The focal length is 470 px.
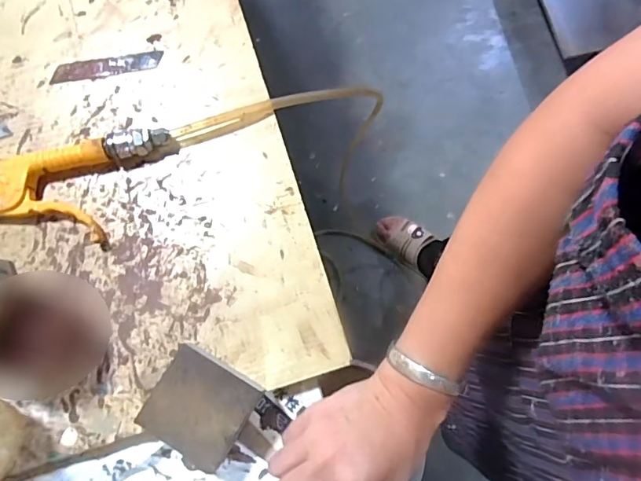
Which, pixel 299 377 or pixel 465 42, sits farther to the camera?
pixel 465 42

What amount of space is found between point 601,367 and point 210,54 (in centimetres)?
39.6

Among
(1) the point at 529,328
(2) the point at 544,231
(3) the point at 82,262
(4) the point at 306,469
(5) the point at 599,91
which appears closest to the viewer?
(5) the point at 599,91

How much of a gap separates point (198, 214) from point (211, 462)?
193 mm

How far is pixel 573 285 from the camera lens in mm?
226

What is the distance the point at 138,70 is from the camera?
1.405ft

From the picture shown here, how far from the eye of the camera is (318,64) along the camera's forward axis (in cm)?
152.3

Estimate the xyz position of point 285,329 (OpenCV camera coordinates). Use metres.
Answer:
(-0.028, 0.072, 0.377)

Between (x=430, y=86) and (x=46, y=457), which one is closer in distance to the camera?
(x=46, y=457)

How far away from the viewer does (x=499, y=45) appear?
1492 mm

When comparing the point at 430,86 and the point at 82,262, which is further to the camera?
the point at 430,86

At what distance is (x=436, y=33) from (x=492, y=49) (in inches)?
7.39

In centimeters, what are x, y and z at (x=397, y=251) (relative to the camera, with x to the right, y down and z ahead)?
(21.4, 3.1, 128.7)

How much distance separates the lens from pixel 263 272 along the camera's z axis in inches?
15.23

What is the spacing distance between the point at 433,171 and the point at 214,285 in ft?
3.642

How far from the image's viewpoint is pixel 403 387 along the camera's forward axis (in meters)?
0.323

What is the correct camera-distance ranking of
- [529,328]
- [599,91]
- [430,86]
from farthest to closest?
[430,86] > [529,328] > [599,91]

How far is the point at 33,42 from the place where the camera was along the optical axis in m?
0.434

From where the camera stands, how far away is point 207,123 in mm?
405

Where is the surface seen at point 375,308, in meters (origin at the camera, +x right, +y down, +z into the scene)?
(0.150, 0.187, 1.284)

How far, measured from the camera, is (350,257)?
130.5 cm

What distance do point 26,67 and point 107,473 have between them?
361mm

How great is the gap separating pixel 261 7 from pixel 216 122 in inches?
47.87
